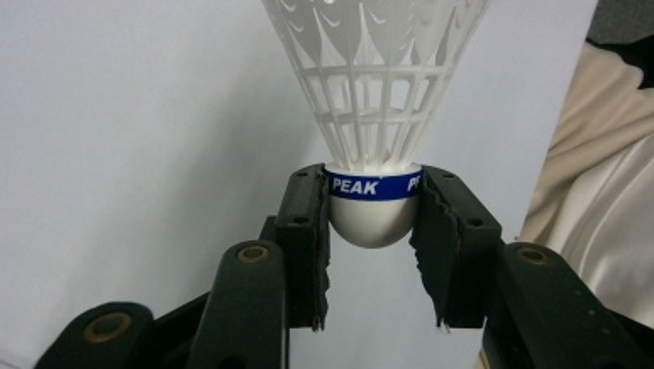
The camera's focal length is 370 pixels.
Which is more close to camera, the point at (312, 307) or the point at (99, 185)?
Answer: point at (312, 307)
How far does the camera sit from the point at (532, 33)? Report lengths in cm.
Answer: 21.9
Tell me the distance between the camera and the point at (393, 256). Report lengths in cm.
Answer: 20.2
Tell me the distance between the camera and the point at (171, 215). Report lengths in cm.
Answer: 20.0
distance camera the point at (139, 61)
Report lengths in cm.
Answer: 21.1
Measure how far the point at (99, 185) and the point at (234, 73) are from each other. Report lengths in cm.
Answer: 9.6
